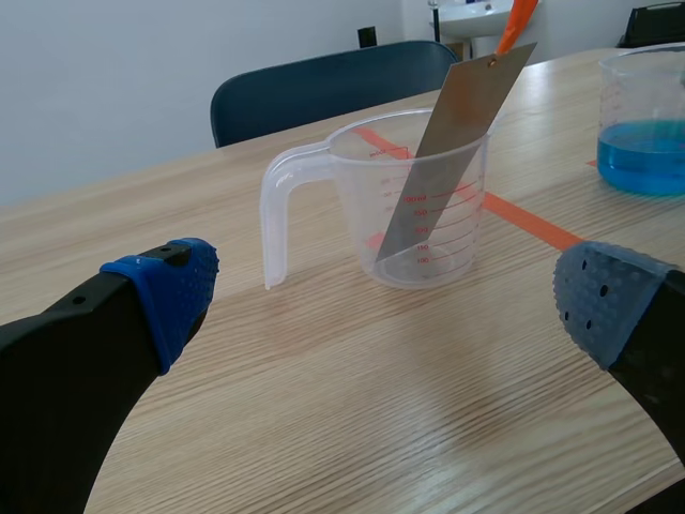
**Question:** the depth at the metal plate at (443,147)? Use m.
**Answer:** About 0.196 m

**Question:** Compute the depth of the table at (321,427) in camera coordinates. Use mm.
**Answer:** About 184 mm

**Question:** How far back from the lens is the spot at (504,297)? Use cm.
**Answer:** About 23.7 cm

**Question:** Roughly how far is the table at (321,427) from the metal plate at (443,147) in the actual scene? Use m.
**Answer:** About 0.139 m

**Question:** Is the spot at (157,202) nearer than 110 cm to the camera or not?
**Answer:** Yes

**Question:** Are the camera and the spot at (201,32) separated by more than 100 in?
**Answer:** No

